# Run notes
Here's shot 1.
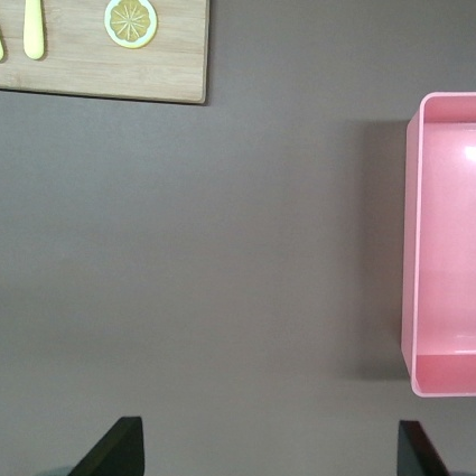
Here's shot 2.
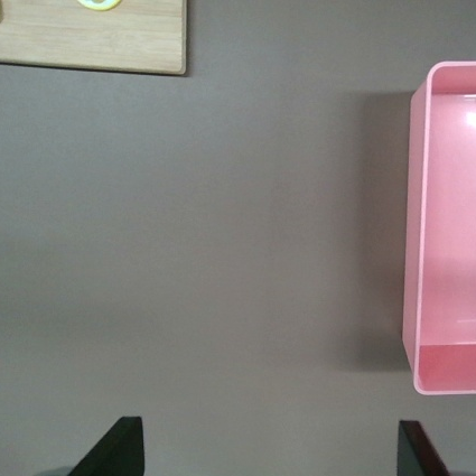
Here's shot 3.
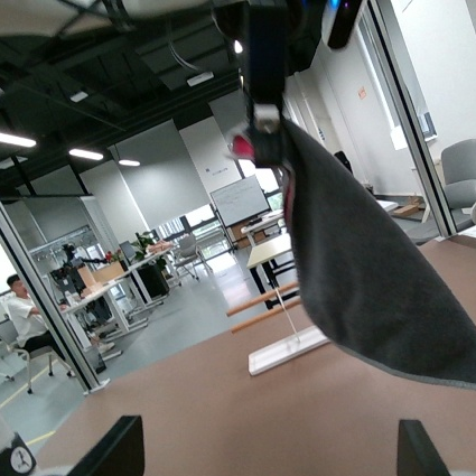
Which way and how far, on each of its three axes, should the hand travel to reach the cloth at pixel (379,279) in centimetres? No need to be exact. right 6 cm, up 4 cm, forward 14 cm
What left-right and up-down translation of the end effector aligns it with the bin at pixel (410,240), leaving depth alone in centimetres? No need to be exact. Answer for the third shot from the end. right 14 cm, up 5 cm
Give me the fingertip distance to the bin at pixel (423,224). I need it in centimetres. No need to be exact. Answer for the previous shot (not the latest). approximately 29 cm
